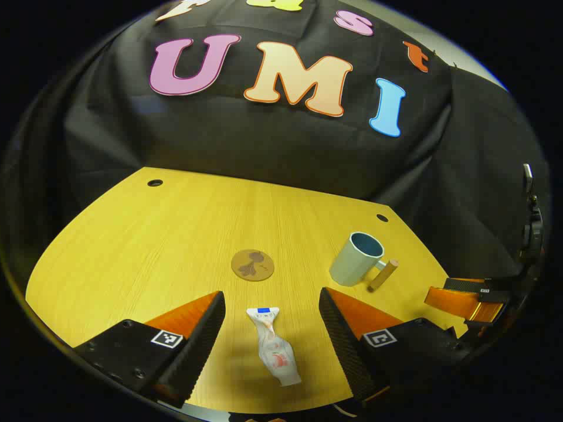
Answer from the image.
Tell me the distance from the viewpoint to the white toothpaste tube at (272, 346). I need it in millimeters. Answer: 178
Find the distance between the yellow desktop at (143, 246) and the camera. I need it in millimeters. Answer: 289
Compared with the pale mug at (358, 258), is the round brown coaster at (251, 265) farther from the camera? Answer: Yes.
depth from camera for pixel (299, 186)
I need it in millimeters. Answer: 726
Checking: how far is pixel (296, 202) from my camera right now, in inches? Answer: 24.2
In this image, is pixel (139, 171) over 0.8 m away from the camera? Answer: No.
